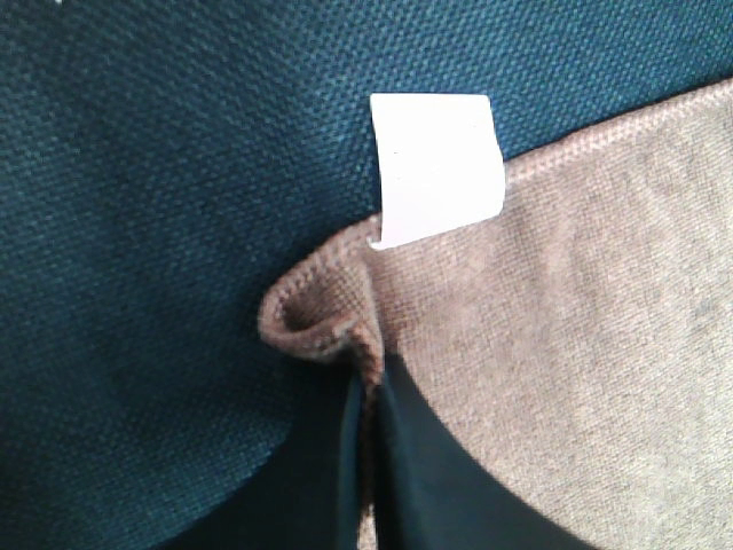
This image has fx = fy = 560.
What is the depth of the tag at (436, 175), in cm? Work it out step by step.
Real size ≈ 2.8 cm
Opposite edges: (436, 94), (437, 232)
Apparent size = √((437 − 436)² + (232 − 94)²) = 138 px
Depth = focal length × real size / apparent size = 560 × 2.8 / 138 = 11.4 cm
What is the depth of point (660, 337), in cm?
14.3
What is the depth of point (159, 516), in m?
0.112
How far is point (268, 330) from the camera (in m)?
0.106
